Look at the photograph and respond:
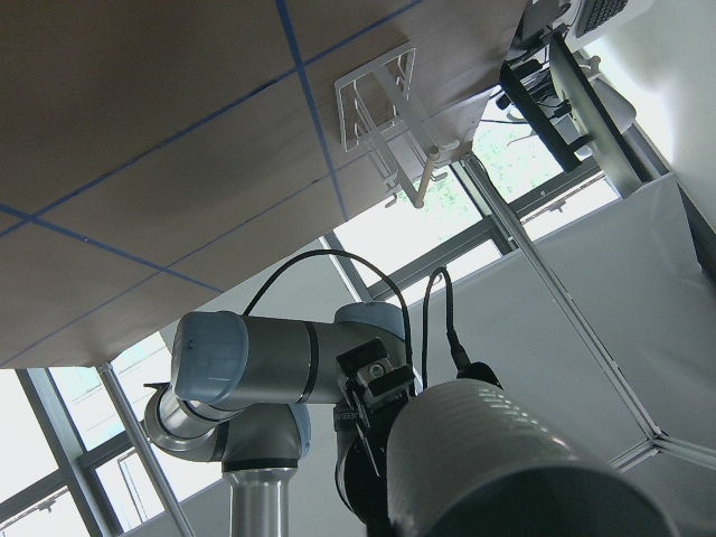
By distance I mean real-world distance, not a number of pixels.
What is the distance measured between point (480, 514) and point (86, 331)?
115.3 centimetres

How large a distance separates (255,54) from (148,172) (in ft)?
0.76

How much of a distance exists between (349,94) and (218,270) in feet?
1.98

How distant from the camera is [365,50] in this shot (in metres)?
0.73

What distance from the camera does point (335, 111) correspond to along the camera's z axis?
838mm

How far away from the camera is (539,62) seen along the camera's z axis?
4.502 feet

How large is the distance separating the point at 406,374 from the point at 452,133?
1.03 meters

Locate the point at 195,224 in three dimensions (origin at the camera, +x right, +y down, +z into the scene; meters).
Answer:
(-0.295, -0.085, 0.940)

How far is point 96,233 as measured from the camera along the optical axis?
781 mm

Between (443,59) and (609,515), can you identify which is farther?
(443,59)

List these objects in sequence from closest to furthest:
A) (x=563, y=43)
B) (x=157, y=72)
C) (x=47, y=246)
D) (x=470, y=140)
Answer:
(x=157, y=72) → (x=47, y=246) → (x=563, y=43) → (x=470, y=140)

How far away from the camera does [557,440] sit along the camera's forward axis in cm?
14.6

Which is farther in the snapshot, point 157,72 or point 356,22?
point 356,22

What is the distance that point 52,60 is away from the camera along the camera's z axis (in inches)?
18.26

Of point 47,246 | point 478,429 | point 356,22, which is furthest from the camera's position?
point 47,246

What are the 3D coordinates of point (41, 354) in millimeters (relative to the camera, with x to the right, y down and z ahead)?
(-681, 178, 1116)

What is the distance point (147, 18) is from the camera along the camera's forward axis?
478 mm

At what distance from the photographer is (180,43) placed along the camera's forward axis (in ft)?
1.73

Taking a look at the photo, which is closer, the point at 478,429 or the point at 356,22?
the point at 478,429

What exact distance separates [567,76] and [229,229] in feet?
2.37

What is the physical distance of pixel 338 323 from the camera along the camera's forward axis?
0.51 metres

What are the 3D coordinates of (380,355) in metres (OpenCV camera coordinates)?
(0.015, 0.058, 0.358)

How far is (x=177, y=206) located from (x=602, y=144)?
0.81 m
